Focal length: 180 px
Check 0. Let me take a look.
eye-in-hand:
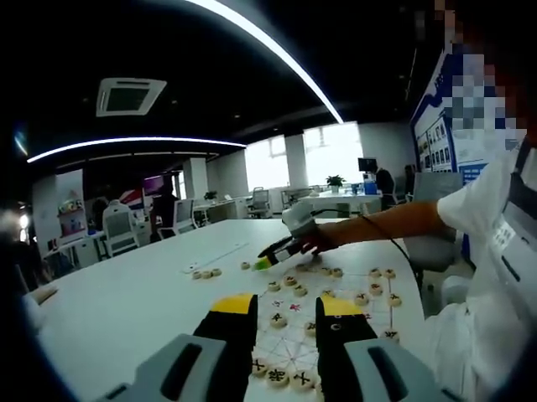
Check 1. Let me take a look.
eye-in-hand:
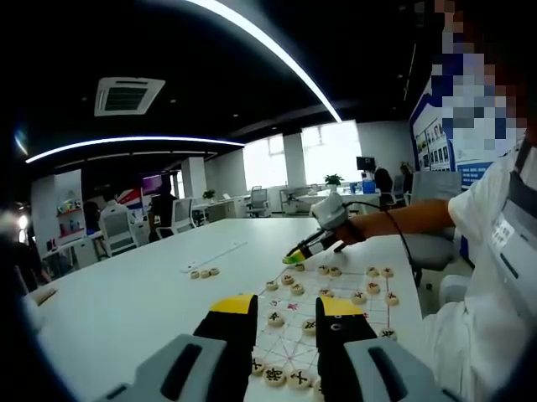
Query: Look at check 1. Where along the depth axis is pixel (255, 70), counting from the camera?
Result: 2.0 m or so.
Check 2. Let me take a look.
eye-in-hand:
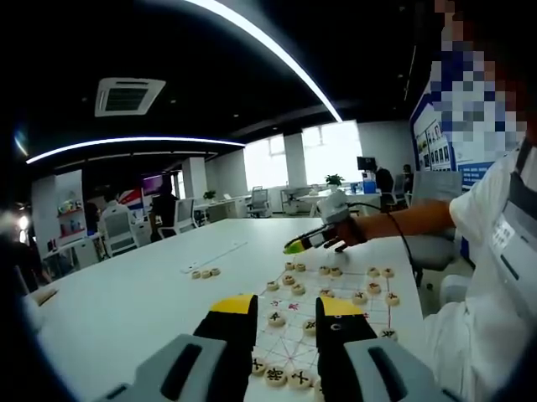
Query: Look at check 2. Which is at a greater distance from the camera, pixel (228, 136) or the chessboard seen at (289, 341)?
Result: pixel (228, 136)
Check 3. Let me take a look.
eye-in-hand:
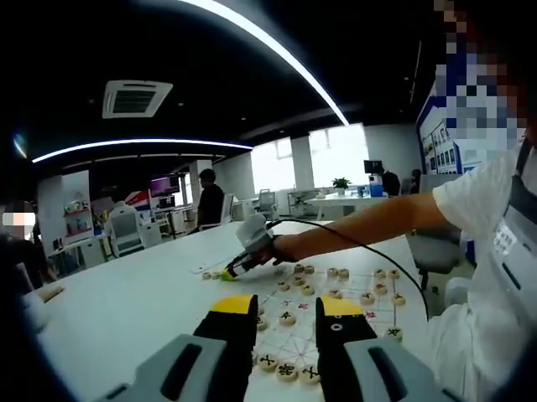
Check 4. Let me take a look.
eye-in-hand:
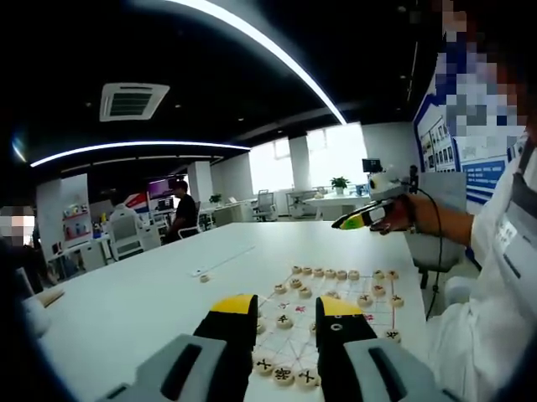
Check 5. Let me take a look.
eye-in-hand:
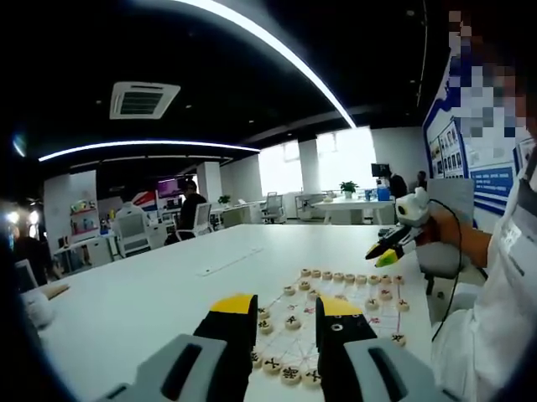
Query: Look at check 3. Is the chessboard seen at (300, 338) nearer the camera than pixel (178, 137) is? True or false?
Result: True.
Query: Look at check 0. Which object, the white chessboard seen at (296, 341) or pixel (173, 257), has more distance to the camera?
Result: That's pixel (173, 257).
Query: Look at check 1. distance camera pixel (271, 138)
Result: Around 5.3 m.
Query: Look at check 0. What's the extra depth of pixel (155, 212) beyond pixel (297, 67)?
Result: Pixel (155, 212) is farther by 0.3 m.
